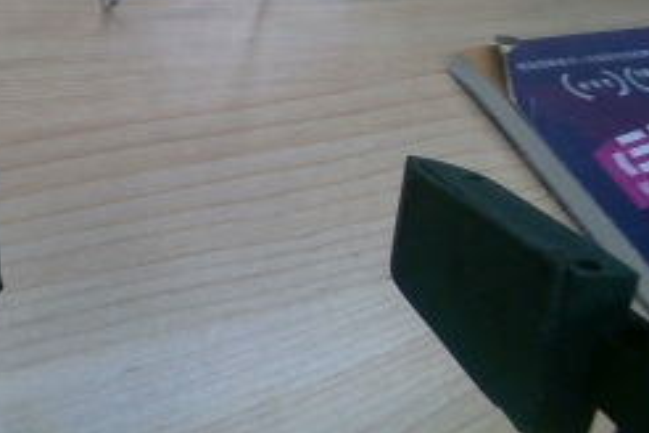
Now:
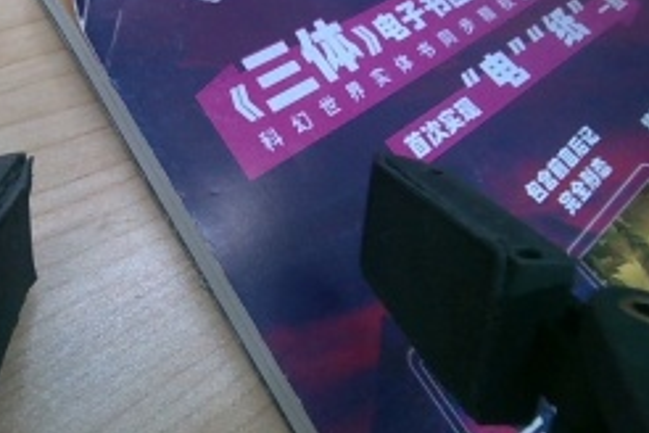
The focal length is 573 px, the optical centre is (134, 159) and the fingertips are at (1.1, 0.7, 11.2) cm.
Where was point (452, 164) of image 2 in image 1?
out of view
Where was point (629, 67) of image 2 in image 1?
out of view
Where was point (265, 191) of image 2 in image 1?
out of view
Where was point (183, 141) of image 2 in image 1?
[592, 179]
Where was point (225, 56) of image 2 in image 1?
[605, 133]
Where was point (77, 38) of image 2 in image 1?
[505, 108]
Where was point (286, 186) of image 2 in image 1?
out of view
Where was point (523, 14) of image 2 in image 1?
out of view
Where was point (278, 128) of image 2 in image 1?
out of view
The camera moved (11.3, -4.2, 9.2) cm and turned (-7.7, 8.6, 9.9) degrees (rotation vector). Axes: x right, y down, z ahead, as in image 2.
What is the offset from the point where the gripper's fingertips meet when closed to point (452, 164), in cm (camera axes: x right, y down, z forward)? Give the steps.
Match in image 1: out of view, so can't triangulate
Depth ~ 13.1 cm
Right of the camera = (x - centre x) * depth / focal length = (452 - 134) * 13.1 / 573 = 7.3 cm
Down from the camera = (y - centre y) * depth / focal length = (164 - 159) * 13.1 / 573 = 0.1 cm
Offset = (right, down, depth) - fingertips = (7.3, 0.1, 13.1) - (1.1, 0.7, 11.2) = (6.2, -0.6, 1.9) cm
Is that point where the fingertips would close? no
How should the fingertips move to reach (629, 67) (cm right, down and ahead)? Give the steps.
Match in image 1: out of view, so can't triangulate
Depth ~ 15.7 cm
Right of the camera ~ 13.7 cm
Down from the camera ~ -2.6 cm
Offset = (right, down, depth) - fingertips = (13.7, -2.6, 15.7) - (1.1, 0.7, 11.2) = (12.6, -3.3, 4.5) cm
Is that point where the fingertips would close? no
